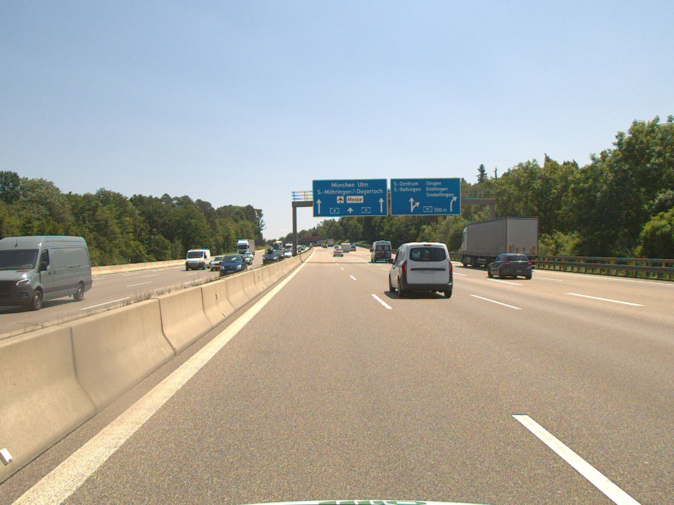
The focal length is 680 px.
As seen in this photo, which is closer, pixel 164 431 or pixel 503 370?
pixel 164 431

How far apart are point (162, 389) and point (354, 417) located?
2386mm

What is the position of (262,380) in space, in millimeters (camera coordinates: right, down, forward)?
(-872, 1426, 7943)

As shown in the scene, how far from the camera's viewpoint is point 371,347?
10834mm

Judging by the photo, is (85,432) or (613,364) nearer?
(85,432)

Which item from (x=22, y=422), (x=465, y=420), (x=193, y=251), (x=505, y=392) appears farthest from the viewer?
(x=193, y=251)

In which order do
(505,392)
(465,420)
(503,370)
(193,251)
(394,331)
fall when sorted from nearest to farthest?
(465,420) < (505,392) < (503,370) < (394,331) < (193,251)

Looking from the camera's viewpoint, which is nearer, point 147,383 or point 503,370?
point 147,383

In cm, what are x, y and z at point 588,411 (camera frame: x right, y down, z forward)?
(241, 146, 653)

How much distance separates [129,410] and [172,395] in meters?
0.80

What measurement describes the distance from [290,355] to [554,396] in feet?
13.4

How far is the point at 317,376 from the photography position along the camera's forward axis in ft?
27.1

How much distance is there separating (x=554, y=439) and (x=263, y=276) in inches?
880

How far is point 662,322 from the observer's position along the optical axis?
1470cm

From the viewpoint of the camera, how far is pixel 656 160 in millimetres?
54876

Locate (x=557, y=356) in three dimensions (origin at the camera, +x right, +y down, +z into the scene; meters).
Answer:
(3.22, 1.45, 9.95)

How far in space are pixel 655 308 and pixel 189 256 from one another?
63.6m

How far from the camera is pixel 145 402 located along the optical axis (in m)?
6.82

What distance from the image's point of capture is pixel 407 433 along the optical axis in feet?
18.8

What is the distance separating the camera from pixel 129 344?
8.05m

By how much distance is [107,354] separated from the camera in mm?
7225

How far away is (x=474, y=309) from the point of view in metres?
17.6

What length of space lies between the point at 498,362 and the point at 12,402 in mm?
6395
